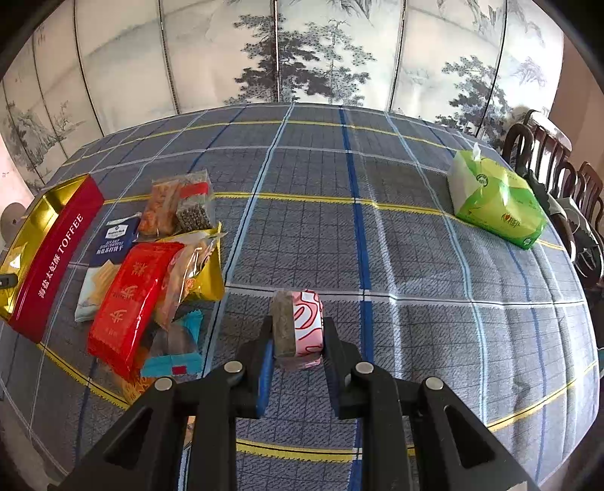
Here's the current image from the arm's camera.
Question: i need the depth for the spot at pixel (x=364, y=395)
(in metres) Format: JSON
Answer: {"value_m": 0.066}

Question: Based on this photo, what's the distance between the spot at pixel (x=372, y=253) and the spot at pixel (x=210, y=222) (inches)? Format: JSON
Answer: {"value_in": 5.6}

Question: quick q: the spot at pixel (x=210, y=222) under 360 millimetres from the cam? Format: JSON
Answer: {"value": true}

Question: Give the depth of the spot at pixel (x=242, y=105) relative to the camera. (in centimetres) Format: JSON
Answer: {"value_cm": 43.8}

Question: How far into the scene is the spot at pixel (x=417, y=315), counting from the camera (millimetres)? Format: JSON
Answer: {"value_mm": 153}

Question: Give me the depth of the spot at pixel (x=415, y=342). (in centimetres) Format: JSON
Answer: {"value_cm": 14.1}

